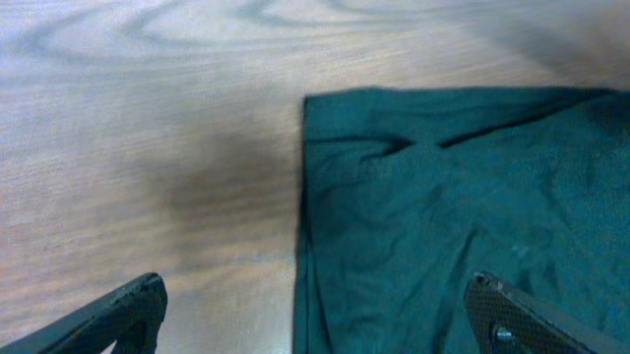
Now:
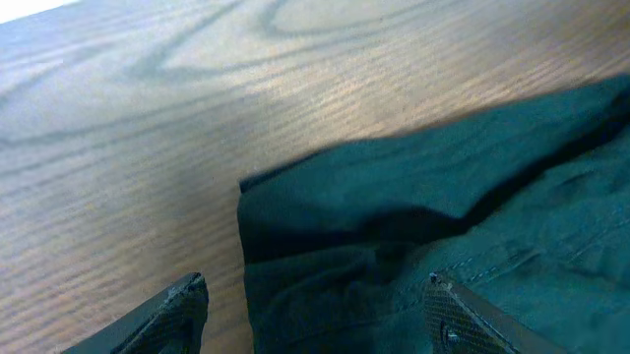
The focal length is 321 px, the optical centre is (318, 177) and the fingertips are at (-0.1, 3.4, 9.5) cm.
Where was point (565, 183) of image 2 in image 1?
[503, 138]
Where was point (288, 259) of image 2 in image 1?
[332, 143]
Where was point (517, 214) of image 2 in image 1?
[469, 147]
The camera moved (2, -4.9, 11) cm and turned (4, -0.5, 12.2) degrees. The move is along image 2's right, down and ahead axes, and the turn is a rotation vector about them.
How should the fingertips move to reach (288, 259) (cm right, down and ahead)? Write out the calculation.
In image 1: (332, 143)
Lens distortion: small
Without the rotation = (332, 143) rotated by (-4, 0.5, -12.2) degrees = (330, 163)
Disparity in y = 163 - 259 = -96 px
Pixels from centre = 163 - 177 = -14 px
Depth = (focal length · move down - pixels from centre · move ahead) / disparity = (321 · (-4.9) - (-14) · 11) / (-96) = (-1572.9 - (-154)) / (-96) = -1418.9 / (-96) = 14.8 cm
Right of the camera = (x - centre x) · depth / focal length = (288 - 318) · 14.8 / 321 = -1.4 cm
Down from the camera = (y - centre y) · depth / focal length = (259 - 177) · 14.8 / 321 = 3.8 cm
From the fingertips = (right, down, depth) - fingertips = (-1.4, 3.8, 14.8) - (-0.1, 3.4, 9.5) = (-1.3, 0.4, 5.3) cm
Between the fingers? no
